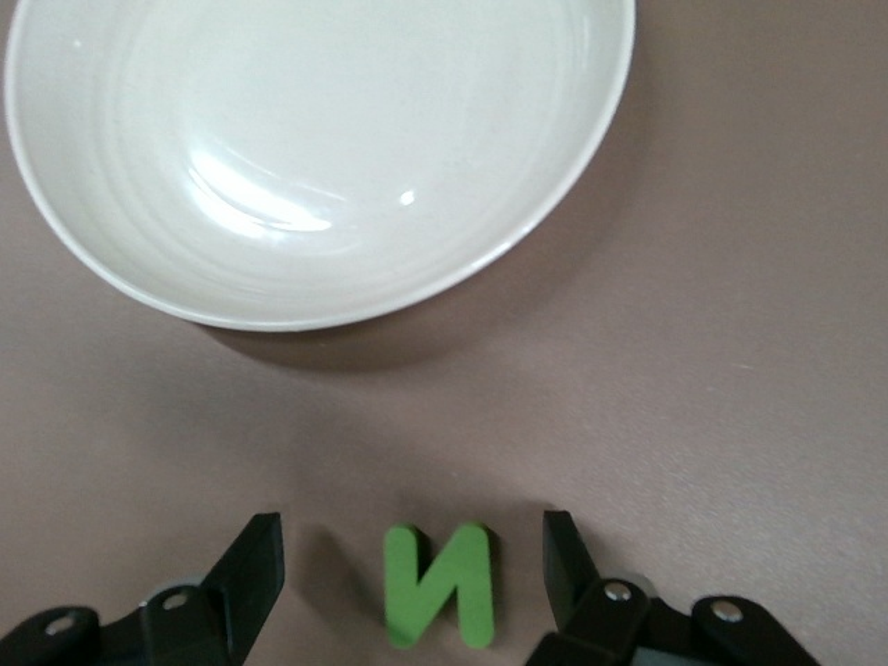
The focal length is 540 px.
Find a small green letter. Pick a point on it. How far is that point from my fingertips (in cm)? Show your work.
Where the fingertips would meet: pixel (411, 530), depth ≈ 16.4 cm
Small green letter: pixel (418, 588), depth ≈ 14.9 cm
Ahead = object depth − fingertip depth = 14.9 − 16.4 = -1.5 cm
Right of the fingertips ≈ 0.3 cm
Down from the fingertips ≈ 1.1 cm
Distance = √(ahead² + right² + down²) = √((-1.5)² + 0.3² + 1.1²) = 1.9 cm
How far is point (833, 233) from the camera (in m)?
0.164
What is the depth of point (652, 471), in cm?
15.6
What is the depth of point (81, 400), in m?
0.180
